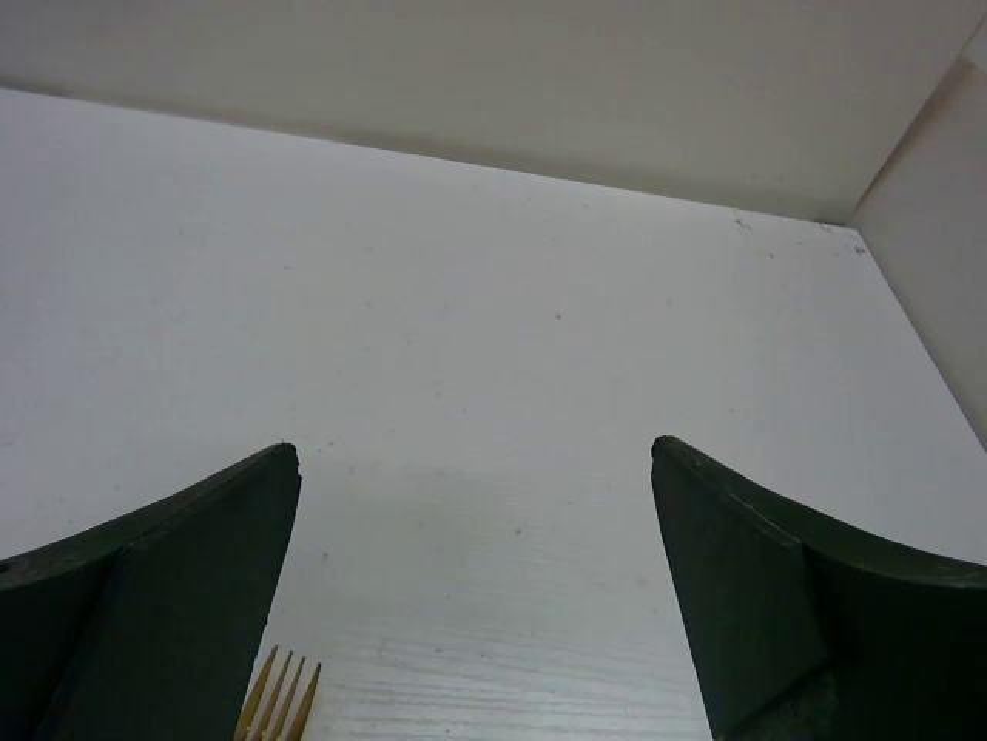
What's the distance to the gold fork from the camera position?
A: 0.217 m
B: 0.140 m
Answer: A
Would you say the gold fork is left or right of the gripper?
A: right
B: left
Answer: B
